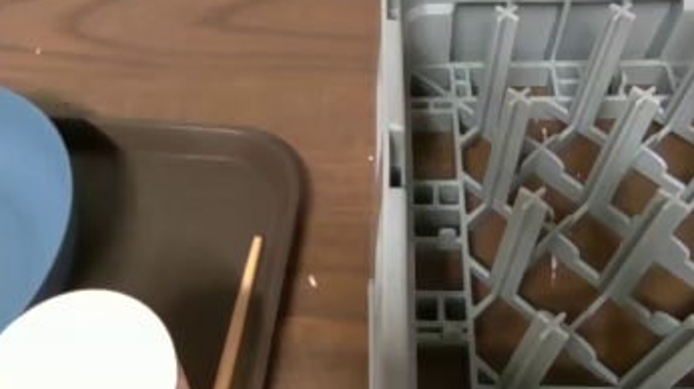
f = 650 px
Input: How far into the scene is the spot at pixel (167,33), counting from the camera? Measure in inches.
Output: 18.0 inches
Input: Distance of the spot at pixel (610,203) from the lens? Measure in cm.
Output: 35.4 centimeters
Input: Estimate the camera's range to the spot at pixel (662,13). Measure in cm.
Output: 37.4 centimeters
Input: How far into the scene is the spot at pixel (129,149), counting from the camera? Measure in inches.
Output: 15.5 inches
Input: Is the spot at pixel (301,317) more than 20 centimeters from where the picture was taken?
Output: yes
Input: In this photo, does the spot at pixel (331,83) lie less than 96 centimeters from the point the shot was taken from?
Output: yes
